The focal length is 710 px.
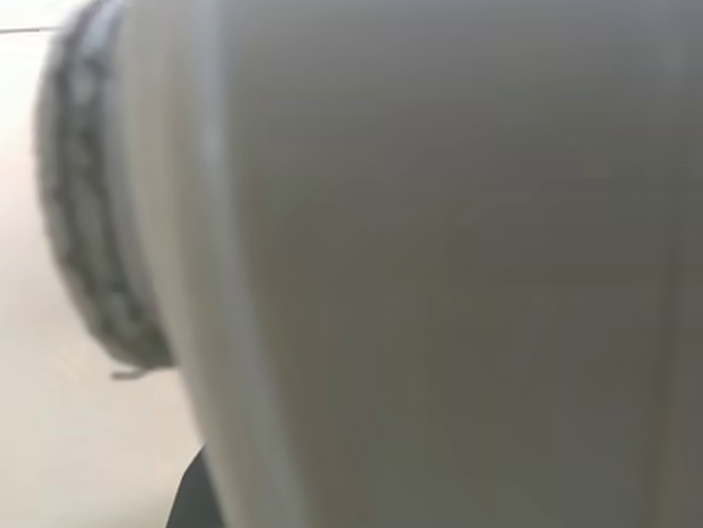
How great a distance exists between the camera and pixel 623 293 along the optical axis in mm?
46

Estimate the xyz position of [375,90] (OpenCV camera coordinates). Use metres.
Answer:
(0.002, -0.011, 0.045)

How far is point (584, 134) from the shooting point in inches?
1.76

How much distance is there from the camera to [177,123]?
48 mm

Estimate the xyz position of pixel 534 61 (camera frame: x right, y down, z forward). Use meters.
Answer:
(0.012, -0.013, 0.046)

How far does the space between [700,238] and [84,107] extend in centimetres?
4.4

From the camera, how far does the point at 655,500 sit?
49mm

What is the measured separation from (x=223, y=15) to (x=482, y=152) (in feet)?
0.063

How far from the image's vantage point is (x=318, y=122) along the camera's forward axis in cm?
4.5

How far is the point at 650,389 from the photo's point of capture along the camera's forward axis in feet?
0.157

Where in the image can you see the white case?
(561, 284)

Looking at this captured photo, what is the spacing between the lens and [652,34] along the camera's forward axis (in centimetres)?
4.5

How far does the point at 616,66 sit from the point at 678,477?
2.9 cm

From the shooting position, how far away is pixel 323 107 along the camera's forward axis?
0.148 feet
